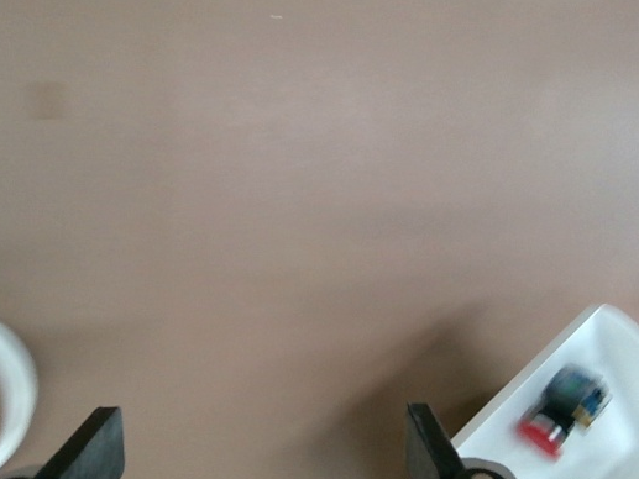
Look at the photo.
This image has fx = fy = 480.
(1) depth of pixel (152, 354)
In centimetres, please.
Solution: 43.8 cm
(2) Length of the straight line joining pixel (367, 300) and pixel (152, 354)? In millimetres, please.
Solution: 230 mm
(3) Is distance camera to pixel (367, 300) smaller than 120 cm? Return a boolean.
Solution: true
